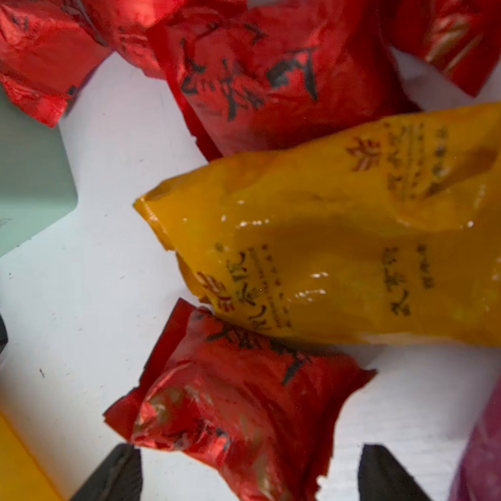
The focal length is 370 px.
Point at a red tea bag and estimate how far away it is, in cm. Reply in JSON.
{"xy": [281, 74], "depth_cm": 9.2}
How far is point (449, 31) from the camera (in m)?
0.09
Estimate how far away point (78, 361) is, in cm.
20.1
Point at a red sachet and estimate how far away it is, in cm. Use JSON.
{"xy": [234, 399], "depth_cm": 10.7}
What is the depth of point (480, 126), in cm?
7.7
